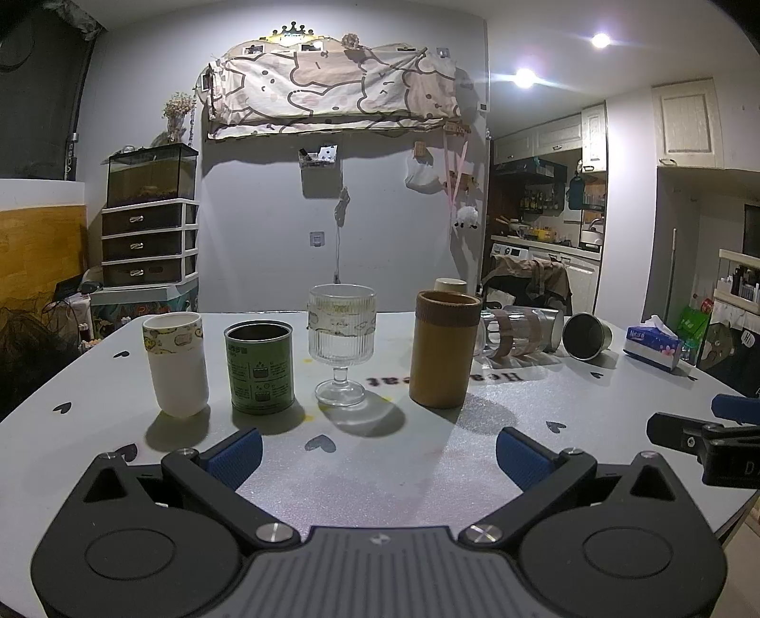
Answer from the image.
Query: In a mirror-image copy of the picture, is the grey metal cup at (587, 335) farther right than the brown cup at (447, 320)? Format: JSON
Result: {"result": "no"}
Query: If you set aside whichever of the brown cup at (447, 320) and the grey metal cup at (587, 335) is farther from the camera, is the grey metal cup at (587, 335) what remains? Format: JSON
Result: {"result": "no"}
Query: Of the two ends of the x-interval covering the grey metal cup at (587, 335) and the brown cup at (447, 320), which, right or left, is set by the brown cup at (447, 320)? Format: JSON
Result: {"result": "left"}
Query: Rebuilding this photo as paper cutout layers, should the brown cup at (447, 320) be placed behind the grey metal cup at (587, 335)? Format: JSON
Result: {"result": "no"}
